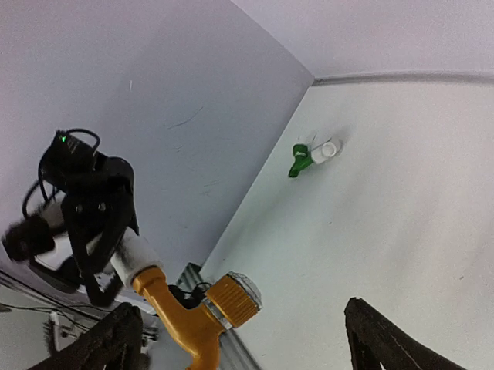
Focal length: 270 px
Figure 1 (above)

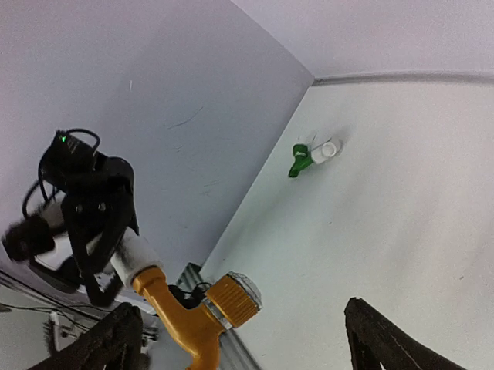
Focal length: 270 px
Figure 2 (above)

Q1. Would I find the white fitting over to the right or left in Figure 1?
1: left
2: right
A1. 1

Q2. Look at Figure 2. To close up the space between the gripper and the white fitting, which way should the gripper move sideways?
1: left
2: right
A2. 1

